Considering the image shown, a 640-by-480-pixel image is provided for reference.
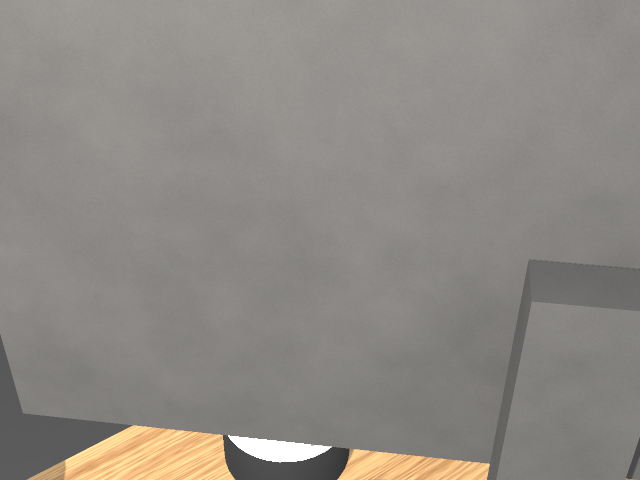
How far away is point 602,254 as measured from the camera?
14.22 inches

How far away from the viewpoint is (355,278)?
1.265 ft

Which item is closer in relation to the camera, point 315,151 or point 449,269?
point 315,151

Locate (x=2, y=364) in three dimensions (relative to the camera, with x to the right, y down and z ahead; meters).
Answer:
(-0.536, 0.210, 1.540)

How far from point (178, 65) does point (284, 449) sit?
12.30 inches

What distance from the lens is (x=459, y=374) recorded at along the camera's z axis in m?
0.412

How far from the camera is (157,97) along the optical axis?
34.4 cm

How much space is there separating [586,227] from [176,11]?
17.5cm

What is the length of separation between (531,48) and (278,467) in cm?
36.1

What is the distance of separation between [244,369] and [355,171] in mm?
126

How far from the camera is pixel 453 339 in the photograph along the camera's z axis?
39.9cm

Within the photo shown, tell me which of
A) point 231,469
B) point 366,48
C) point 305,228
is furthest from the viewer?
point 231,469

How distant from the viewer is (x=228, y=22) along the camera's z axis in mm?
321

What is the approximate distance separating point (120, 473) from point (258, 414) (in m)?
0.220

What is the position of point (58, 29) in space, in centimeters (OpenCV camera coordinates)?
(-9.5, -7.7, 33.2)

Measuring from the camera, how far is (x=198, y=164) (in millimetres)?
360

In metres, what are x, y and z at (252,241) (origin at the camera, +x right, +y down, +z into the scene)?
(-0.028, 0.001, 0.380)

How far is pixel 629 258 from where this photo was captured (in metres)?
0.361

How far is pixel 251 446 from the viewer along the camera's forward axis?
1.909 ft

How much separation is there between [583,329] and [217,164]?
15.6 centimetres

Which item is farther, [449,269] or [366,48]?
[449,269]

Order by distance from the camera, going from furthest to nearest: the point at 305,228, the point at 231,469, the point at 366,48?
1. the point at 231,469
2. the point at 305,228
3. the point at 366,48
